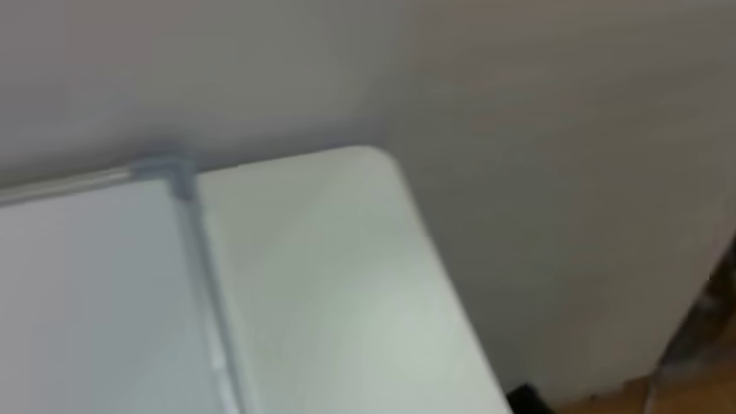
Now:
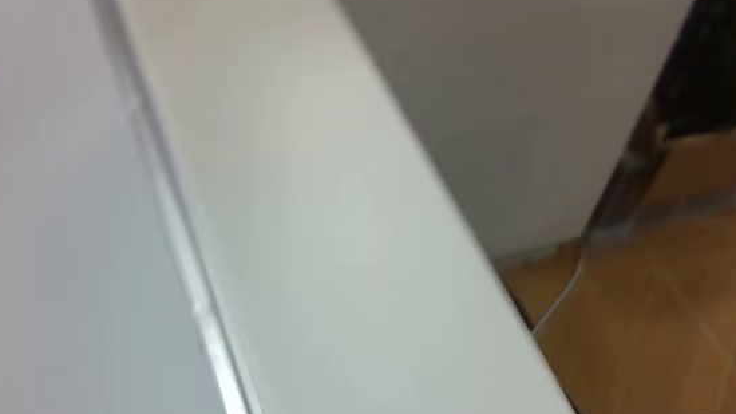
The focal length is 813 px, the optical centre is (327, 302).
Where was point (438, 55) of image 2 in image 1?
[506, 228]
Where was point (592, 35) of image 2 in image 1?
[665, 203]
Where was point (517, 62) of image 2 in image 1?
[587, 229]
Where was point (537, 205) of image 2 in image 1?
[604, 349]
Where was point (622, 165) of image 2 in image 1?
[697, 308]
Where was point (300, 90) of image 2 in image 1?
[375, 330]
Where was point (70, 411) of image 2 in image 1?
out of view
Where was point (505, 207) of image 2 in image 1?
[571, 351]
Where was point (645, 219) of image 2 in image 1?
[718, 356]
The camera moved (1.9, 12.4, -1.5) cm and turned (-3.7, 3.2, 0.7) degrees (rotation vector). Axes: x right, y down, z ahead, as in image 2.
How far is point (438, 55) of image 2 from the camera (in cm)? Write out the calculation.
In image 1: (506, 228)
Lens distortion: small
Corrected for the turn = (506, 228) rotated by (3.7, -3.2, -0.7) degrees = (459, 174)
Disparity in y = 174 - 55 = 119 px
Pixels from centre = 174 - 302 = -128 px
Depth = (focal length · move down - pixels from centre · move ahead) / disparity = (813 · 12.4 - (-128) · (-1.5)) / 119 = (10081.2 - 192) / 119 = 9889.2 / 119 = 83.1 cm
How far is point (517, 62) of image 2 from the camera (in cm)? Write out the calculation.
In image 1: (587, 229)
Lens distortion: small
Corrected for the turn = (587, 229) rotated by (3.7, -3.2, -0.7) degrees = (538, 174)
Disparity in y = 174 - 62 = 112 px
Pixels from centre = 174 - 302 = -128 px
Depth = (focal length · move down - pixels from centre · move ahead) / disparity = (813 · 12.4 - (-128) · (-1.5)) / 112 = (10081.2 - 192) / 112 = 9889.2 / 112 = 88.3 cm
